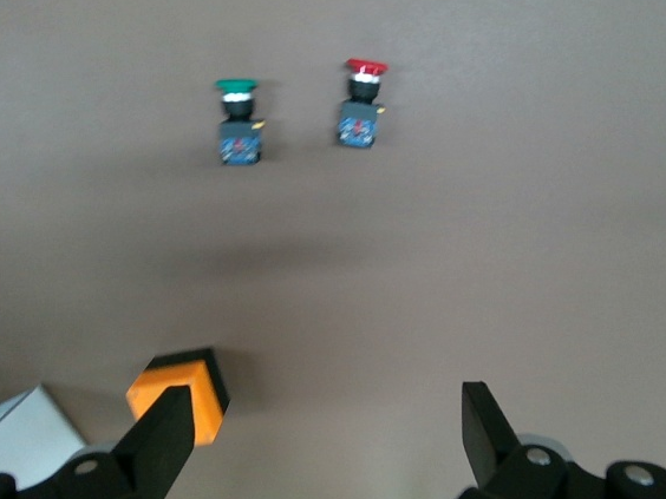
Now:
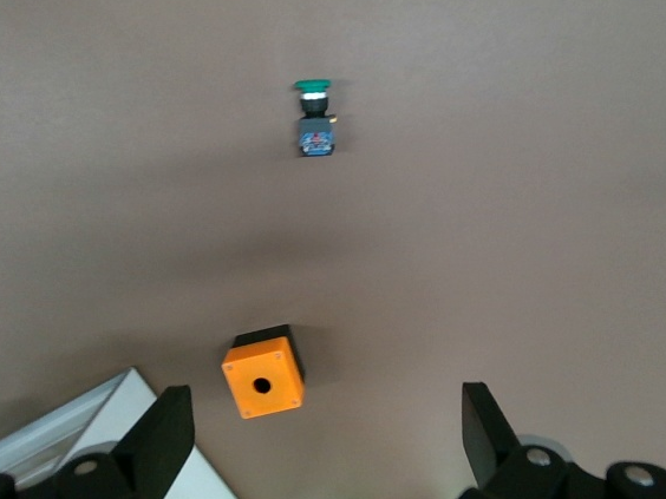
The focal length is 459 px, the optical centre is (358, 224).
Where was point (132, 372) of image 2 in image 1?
[36, 390]
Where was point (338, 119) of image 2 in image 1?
[265, 125]
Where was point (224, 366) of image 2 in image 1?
[131, 391]
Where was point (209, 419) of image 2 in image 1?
hidden
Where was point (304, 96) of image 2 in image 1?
[224, 97]
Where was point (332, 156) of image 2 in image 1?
[257, 165]
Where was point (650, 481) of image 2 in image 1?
on the gripper
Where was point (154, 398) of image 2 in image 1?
[60, 420]
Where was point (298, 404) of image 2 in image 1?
[212, 437]
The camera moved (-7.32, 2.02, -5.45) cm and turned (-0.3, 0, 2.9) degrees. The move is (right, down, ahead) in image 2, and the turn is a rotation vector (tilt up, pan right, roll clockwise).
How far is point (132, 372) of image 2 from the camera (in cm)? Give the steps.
Same point in image 1: (36, 390)
Lens distortion: small
With the camera's turn undone = (36, 390) rotated by (0.3, 0, -2.9) degrees = (45, 403)
Parallax in x = 45 - 132 = -87 px
Pixels from centre = 45 - 358 = -313 px
Depth = (focal length × move right - pixels from centre × move ahead) / parallax = (459 × (-7.32) - (-313) × (-5.45)) / (-87) = (-3359.88 - 1705.85) / (-87) = -5065.73 / (-87) = 58.2 cm
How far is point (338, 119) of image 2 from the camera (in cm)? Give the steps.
Same point in image 1: (265, 125)
Lens distortion: small
With the camera's turn undone = (265, 125) rotated by (0.3, 0, -2.9) degrees = (260, 127)
Parallax in x = 260 - 338 = -78 px
Pixels from centre = 260 - 358 = -98 px
Depth = (focal length × move right - pixels from centre × move ahead) / parallax = (459 × (-7.32) - (-98) × (-5.45)) / (-78) = (-3359.88 - 534.1) / (-78) = -3893.98 / (-78) = 49.9 cm
